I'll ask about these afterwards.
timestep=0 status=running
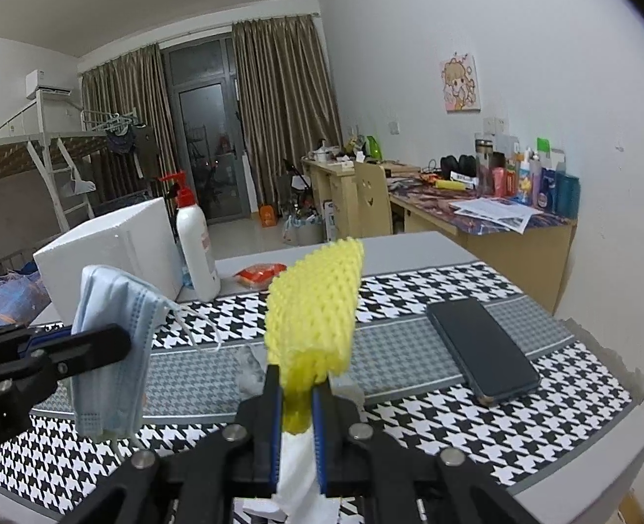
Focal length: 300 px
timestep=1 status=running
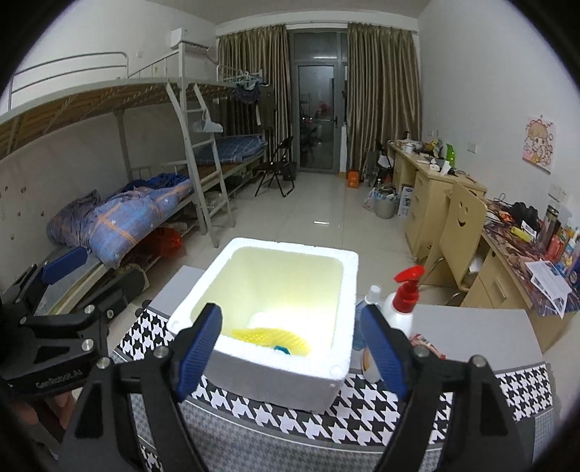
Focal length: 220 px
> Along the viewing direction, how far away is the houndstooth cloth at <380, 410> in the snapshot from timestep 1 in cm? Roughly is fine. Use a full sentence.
The houndstooth cloth at <380, 410> in the snapshot from timestep 1 is at a depth of 24 centimeters.
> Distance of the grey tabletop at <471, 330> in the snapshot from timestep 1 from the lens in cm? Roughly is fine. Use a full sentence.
The grey tabletop at <471, 330> in the snapshot from timestep 1 lies at roughly 32 centimeters from the camera.
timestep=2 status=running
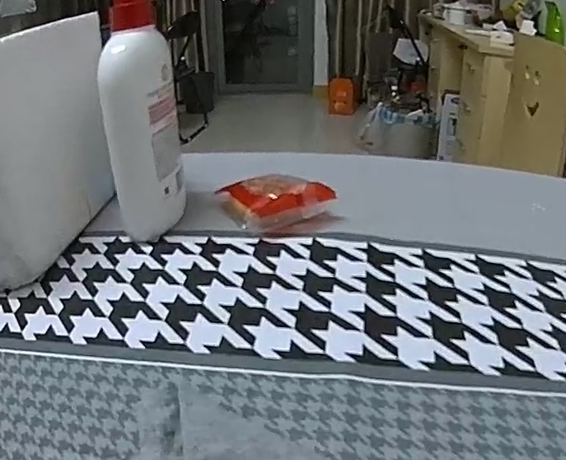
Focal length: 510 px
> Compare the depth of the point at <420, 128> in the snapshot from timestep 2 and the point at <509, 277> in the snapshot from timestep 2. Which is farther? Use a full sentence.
Measured from the camera, the farther of the point at <420, 128> in the snapshot from timestep 2 and the point at <509, 277> in the snapshot from timestep 2 is the point at <420, 128> in the snapshot from timestep 2.
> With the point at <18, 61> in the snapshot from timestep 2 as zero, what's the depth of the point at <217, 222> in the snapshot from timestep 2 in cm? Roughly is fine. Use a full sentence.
Along the optical axis, the point at <217, 222> in the snapshot from timestep 2 is offset behind the point at <18, 61> in the snapshot from timestep 2 by 9 centimeters.
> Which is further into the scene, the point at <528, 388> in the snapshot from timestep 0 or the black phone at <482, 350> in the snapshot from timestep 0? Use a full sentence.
Between the point at <528, 388> in the snapshot from timestep 0 and the black phone at <482, 350> in the snapshot from timestep 0, the greater distance from the camera belongs to the black phone at <482, 350> in the snapshot from timestep 0.
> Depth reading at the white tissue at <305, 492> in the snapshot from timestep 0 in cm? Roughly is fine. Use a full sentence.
The white tissue at <305, 492> in the snapshot from timestep 0 appears at a camera distance of 15 centimeters.
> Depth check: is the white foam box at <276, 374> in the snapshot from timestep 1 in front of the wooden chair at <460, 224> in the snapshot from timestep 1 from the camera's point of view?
yes
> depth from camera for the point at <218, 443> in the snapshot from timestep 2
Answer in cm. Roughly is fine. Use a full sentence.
The camera is separated from the point at <218, 443> in the snapshot from timestep 2 by 16 centimeters.
